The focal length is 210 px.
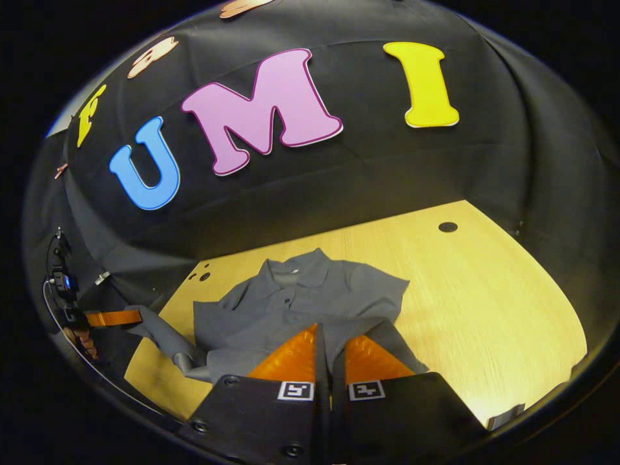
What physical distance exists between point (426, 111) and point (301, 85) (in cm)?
31.0

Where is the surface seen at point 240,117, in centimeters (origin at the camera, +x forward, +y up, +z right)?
(40.3, 31.3, -17.1)

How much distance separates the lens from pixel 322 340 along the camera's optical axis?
0.115 metres

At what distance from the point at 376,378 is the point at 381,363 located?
0.54 inches

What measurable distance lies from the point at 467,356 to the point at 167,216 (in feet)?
2.955

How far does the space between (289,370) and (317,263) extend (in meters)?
0.462

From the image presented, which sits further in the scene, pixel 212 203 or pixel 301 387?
pixel 212 203

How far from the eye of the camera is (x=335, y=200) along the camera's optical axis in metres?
0.587

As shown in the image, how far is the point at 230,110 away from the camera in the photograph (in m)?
0.389

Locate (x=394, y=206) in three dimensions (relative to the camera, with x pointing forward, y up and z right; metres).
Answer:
(0.589, 0.092, 0.258)

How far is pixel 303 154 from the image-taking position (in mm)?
482

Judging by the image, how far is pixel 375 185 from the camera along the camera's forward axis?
21.40 inches

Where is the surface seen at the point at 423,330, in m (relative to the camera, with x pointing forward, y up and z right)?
(0.256, -0.176, 0.177)

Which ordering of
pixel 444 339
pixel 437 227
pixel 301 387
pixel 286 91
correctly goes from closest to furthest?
pixel 301 387, pixel 444 339, pixel 286 91, pixel 437 227

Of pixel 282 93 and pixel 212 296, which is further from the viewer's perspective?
pixel 212 296

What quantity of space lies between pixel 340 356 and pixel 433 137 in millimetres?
574

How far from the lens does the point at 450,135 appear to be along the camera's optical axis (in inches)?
15.85

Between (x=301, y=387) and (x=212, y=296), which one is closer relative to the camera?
(x=301, y=387)

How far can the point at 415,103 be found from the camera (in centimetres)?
35.8

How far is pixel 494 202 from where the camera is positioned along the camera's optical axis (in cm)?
46.6

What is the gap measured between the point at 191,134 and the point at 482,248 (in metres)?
0.778

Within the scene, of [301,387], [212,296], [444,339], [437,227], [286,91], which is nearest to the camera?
[301,387]

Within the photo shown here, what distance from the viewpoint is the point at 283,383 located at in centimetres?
6.4
